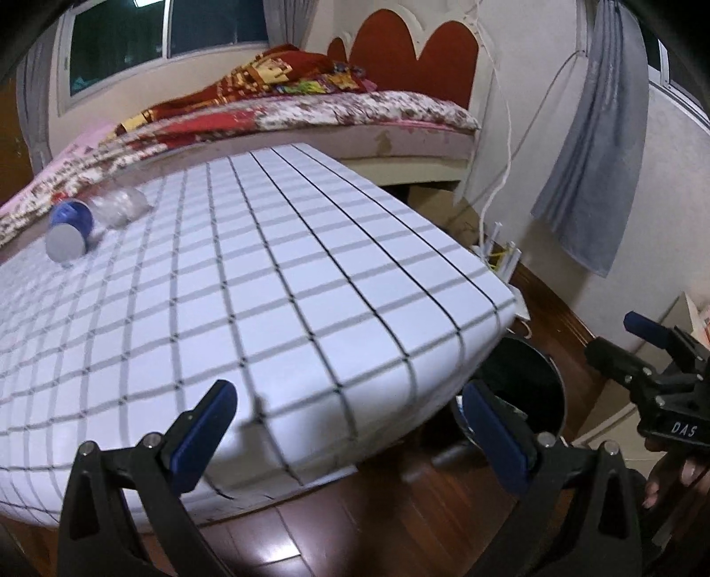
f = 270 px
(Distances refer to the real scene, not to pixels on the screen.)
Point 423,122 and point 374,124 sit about 0.202 m from each other.
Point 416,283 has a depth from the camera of 0.205 m.
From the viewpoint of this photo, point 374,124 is 0.626 m away.
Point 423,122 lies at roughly 0.701 m from the camera.
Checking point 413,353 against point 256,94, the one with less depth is point 413,353.
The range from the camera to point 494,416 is 0.077 m.
